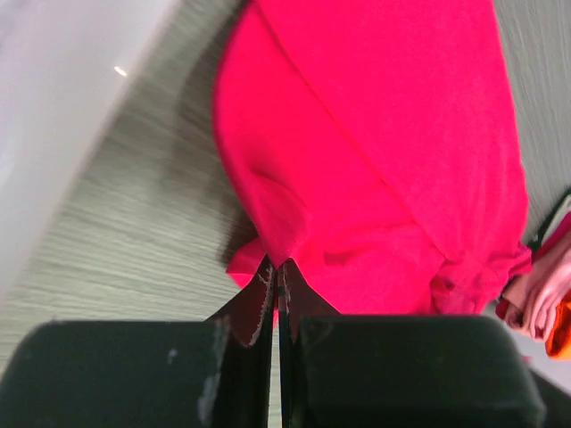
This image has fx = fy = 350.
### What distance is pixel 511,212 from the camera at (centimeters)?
44.0 cm or so.

